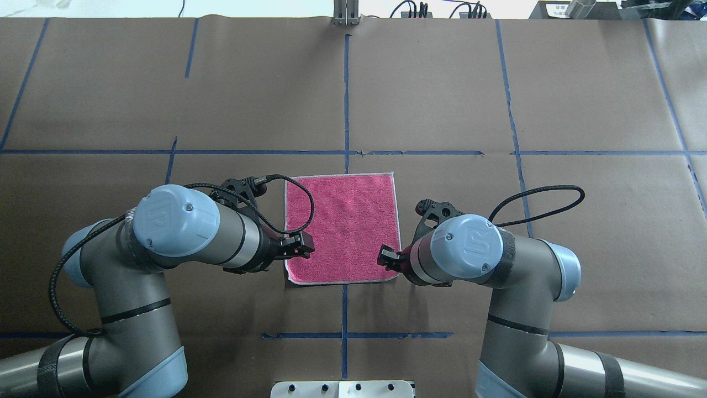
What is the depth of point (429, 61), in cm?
99.0
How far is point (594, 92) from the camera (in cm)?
96.9
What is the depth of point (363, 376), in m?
0.730
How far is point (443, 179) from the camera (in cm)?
87.7
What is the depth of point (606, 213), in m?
0.854
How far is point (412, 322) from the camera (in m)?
0.766
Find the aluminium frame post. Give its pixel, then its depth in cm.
(346, 12), 99.1 cm
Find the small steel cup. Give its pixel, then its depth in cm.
(576, 9), 107.5 cm
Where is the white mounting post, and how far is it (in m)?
(342, 388), 0.688 m
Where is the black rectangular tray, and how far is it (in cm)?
(543, 10), 110.4 cm
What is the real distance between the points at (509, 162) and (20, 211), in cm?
108.8
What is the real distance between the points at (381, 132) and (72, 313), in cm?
74.9
